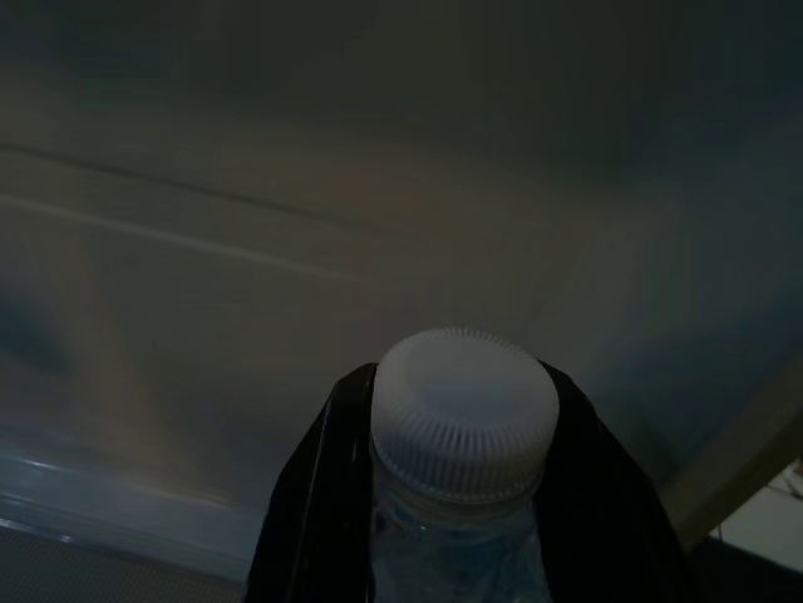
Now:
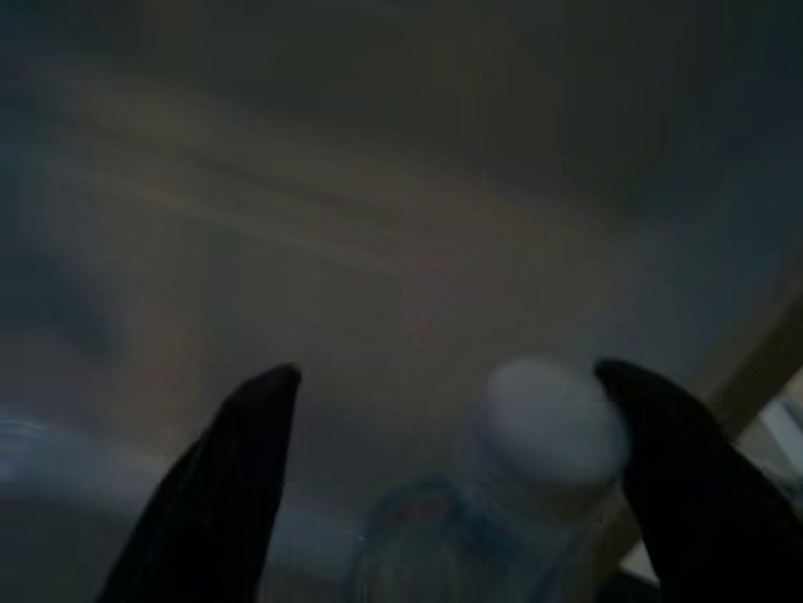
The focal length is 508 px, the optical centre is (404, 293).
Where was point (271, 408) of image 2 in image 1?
on the gripper
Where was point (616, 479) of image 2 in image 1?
on the gripper
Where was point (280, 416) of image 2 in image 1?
on the gripper
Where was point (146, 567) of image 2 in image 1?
on the gripper
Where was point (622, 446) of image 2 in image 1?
on the gripper
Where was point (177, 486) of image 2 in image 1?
on the gripper
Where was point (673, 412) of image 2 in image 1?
on the gripper
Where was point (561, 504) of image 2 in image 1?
on the gripper
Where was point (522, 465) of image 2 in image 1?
on the gripper
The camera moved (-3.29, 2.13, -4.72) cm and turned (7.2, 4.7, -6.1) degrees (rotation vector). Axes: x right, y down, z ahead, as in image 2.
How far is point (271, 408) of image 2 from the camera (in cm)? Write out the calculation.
In image 1: it moves with the camera, so can't triangulate
Estimated depth: about 9.1 cm
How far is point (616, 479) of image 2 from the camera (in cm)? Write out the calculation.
In image 1: it moves with the camera, so can't triangulate
Estimated depth: about 9.1 cm
